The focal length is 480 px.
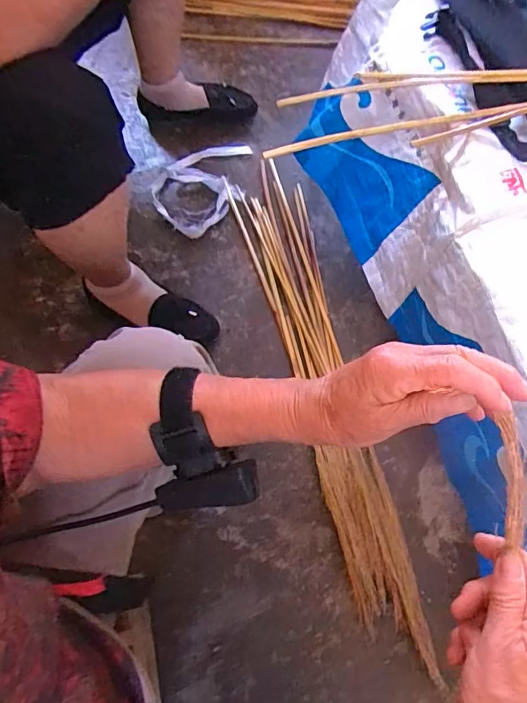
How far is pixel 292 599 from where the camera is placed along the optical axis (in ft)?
2.240

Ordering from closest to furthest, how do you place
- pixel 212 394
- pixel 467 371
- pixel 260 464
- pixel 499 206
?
pixel 467 371
pixel 212 394
pixel 499 206
pixel 260 464

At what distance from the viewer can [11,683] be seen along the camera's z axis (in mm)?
236

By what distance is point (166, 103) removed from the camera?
106.8 centimetres

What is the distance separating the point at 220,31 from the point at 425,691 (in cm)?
140.2

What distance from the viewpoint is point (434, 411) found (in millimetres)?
277

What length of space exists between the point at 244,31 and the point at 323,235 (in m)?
0.616

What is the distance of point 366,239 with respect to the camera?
2.557 feet

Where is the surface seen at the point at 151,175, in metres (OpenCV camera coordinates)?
(-0.208, -0.354, 1.051)

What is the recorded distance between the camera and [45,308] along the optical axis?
0.929 meters

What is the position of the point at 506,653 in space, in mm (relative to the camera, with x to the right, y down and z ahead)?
(138, 171, 247)

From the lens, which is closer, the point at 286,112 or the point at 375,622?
the point at 375,622

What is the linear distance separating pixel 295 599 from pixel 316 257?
59.8cm

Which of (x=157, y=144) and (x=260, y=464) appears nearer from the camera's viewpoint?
(x=260, y=464)

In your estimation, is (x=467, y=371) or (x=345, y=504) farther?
(x=345, y=504)

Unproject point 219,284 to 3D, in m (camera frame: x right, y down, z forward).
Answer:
(-0.067, -0.122, 0.938)

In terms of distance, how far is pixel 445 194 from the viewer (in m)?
0.612

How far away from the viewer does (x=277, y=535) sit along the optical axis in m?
0.720

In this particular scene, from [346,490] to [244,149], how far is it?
72.0cm

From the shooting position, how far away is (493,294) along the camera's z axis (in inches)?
20.46

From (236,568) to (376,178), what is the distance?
0.631 metres

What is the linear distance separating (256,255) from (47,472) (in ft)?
2.223

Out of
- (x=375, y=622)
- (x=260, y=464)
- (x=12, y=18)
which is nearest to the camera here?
(x=12, y=18)
